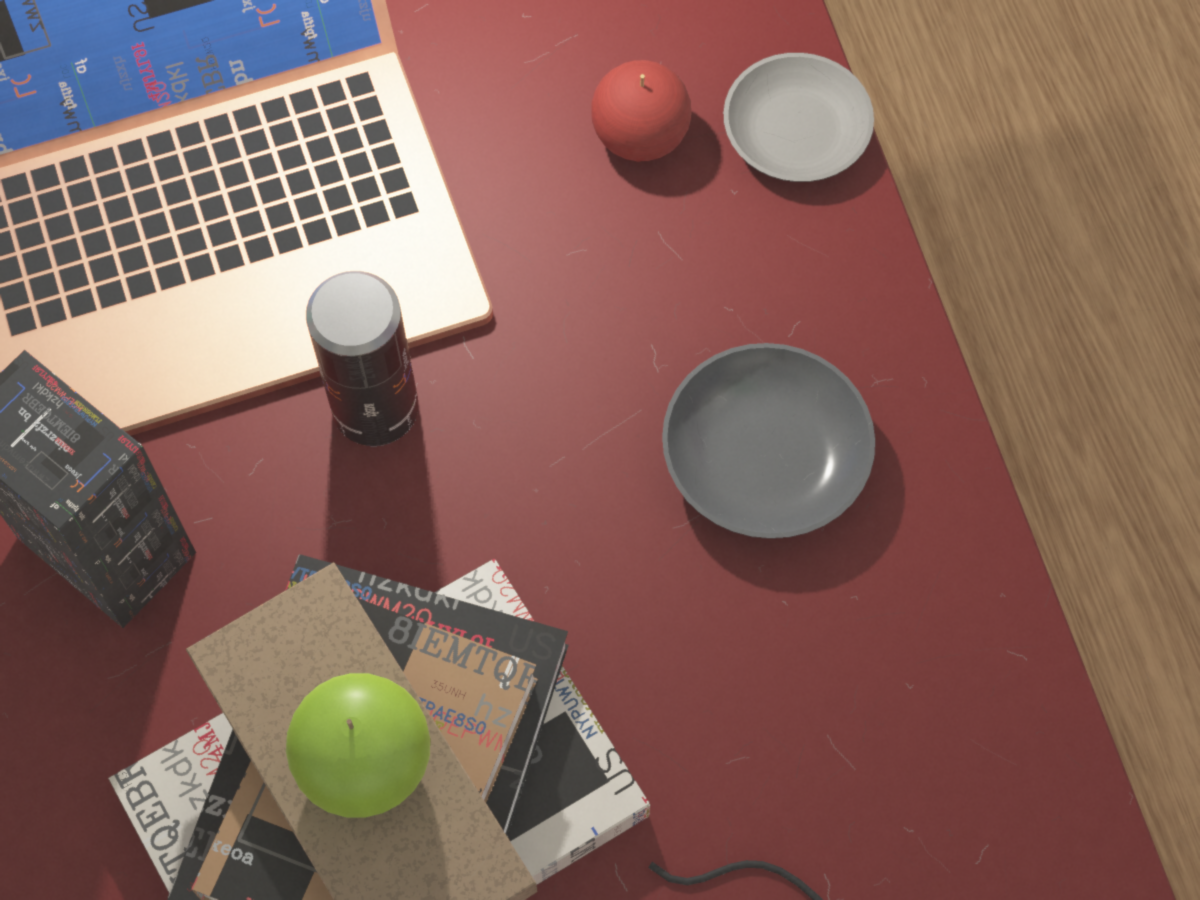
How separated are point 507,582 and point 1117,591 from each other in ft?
3.42

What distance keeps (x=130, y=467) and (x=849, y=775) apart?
0.44 m

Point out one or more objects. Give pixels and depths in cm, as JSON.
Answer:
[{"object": "bowl", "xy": [798, 116], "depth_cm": 136.5}, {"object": "laptop", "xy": [210, 195], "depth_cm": 133.2}]

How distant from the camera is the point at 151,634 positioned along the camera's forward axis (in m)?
1.23

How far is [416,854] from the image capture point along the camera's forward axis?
1074 millimetres

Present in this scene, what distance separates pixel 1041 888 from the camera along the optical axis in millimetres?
1170

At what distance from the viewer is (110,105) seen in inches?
52.60

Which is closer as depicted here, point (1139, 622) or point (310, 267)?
point (310, 267)

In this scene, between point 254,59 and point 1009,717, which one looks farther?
point 254,59

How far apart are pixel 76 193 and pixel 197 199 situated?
77mm

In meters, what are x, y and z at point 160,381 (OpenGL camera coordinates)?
(-0.268, 0.042, -1.280)

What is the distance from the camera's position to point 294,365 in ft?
4.21

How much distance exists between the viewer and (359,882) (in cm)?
106.9

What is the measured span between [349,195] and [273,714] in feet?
1.24

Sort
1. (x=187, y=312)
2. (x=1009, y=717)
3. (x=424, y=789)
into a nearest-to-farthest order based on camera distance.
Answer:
(x=424, y=789) → (x=1009, y=717) → (x=187, y=312)

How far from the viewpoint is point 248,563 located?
124.7cm

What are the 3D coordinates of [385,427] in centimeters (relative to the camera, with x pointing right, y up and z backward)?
(-12.8, 1.3, -125.0)

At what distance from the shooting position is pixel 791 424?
50.31 inches
